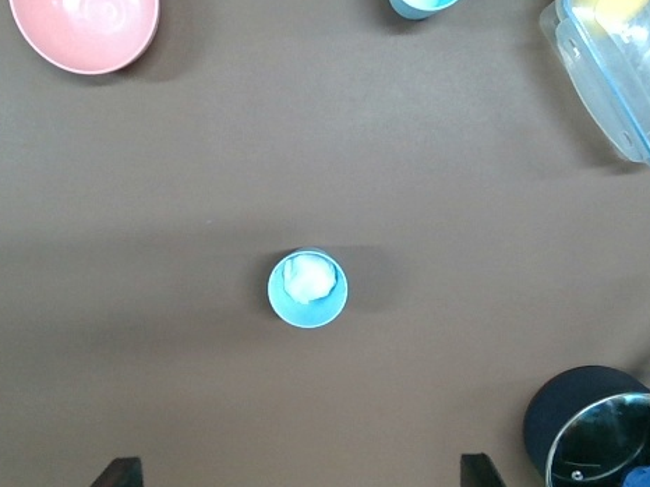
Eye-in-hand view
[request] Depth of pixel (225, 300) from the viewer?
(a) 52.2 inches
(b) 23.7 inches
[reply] (b) 23.7 inches
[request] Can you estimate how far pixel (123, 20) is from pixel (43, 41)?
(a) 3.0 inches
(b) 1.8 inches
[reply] (a) 3.0 inches
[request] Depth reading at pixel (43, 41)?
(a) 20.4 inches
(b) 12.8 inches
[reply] (a) 20.4 inches
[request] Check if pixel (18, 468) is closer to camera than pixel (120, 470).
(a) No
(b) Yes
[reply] (a) No
